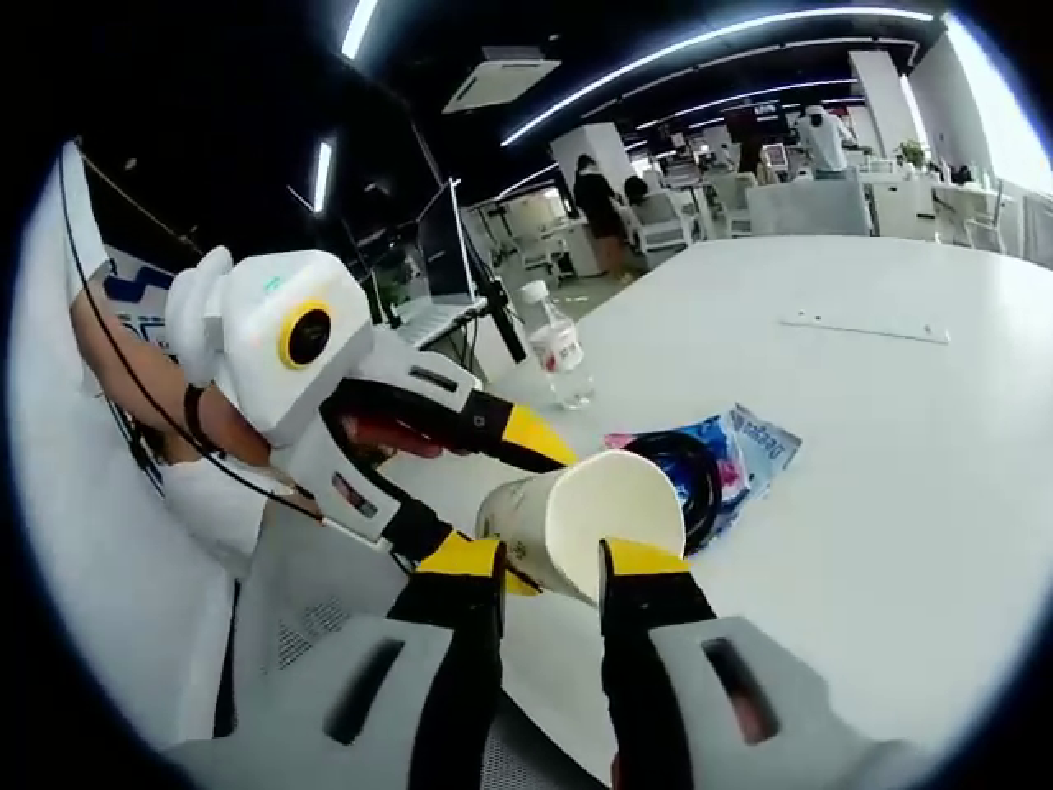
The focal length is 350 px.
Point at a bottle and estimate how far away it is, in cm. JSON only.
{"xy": [550, 329], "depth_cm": 41.7}
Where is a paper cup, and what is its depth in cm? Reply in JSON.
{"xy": [553, 517], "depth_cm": 10.4}
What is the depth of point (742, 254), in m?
0.781
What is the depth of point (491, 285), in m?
0.752
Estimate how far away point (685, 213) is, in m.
2.598
